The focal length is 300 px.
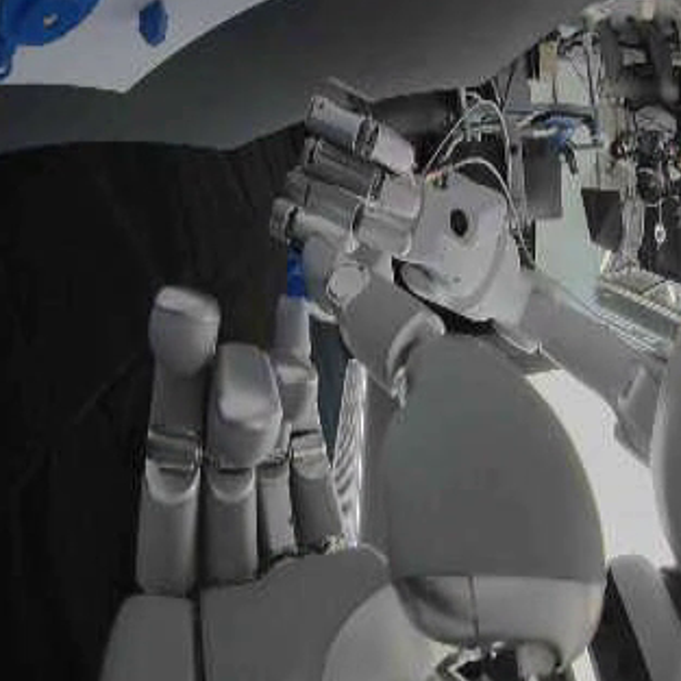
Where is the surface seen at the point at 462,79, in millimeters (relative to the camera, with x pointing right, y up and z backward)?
(228, 410, -461)

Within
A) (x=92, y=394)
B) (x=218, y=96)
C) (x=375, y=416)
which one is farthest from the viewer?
(x=375, y=416)

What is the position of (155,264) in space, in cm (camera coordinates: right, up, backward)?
(-54.7, 19.2, -76.9)

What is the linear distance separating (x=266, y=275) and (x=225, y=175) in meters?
0.482

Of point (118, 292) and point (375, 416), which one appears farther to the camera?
point (375, 416)

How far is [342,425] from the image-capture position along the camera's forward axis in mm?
2492

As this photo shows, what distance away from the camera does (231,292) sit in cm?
118.9

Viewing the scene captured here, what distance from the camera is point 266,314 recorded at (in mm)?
1498

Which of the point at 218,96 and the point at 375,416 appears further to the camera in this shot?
the point at 375,416

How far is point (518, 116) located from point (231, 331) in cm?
137.5

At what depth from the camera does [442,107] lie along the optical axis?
1.274 m

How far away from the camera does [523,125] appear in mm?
969

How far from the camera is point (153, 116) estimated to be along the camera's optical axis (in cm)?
30.6

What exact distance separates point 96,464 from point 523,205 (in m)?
1.546

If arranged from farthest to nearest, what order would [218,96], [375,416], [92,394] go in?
[375,416], [92,394], [218,96]

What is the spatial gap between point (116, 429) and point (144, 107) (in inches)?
21.92

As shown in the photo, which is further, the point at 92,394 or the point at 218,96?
the point at 92,394

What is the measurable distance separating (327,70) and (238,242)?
40.83 inches

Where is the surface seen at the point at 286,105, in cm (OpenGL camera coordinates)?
(-9.8, 33.8, -46.5)

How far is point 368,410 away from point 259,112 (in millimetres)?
2311

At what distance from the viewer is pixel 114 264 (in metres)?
0.614

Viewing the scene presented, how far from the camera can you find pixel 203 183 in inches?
41.93

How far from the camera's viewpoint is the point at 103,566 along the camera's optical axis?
1.391 ft
